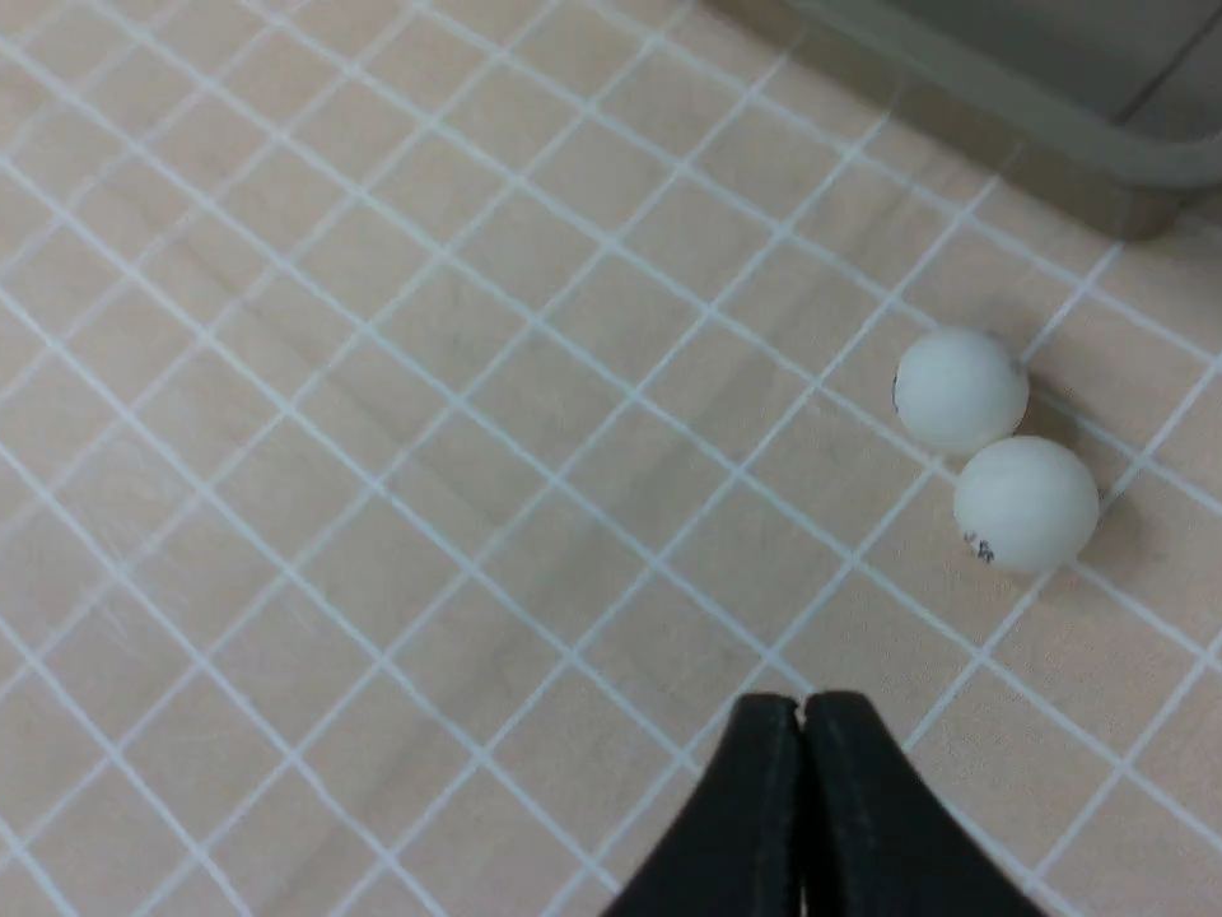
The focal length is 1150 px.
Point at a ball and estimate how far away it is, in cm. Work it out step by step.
Location: (961, 380)
Edges: (919, 339), (994, 440)
Span in the image = sqrt((994 - 919)**2 + (440 - 339)**2) = 126 px
True span ~ 3.7 cm
Depth = focal length * true span / span in the image = 1150 * 3.7 / 126 = 33.8 cm
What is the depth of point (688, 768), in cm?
33.9
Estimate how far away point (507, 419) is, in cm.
39.1
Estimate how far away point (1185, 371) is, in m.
0.357
